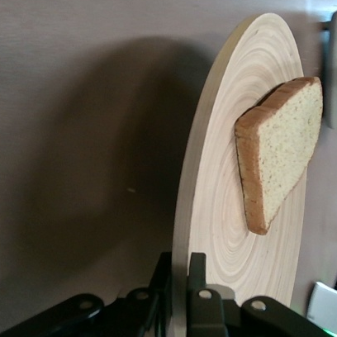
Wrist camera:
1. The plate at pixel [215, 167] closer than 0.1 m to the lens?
No.
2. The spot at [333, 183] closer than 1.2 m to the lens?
Yes.
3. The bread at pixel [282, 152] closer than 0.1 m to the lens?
No.
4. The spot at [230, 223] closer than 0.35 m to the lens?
Yes.
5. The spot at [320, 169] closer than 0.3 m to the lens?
No.
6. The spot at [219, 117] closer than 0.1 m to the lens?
No.
